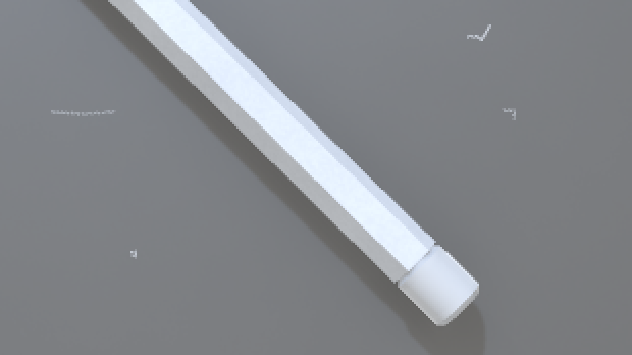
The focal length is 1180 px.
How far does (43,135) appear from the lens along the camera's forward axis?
22.2 cm

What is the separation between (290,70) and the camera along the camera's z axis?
0.743 ft

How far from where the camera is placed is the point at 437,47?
0.750 ft

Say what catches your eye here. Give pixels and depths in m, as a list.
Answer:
- pencil (253, 105): 0.215 m

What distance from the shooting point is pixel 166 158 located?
0.223 m

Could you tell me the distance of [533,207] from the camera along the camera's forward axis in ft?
0.740

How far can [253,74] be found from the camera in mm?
217

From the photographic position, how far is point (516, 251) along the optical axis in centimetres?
22.4
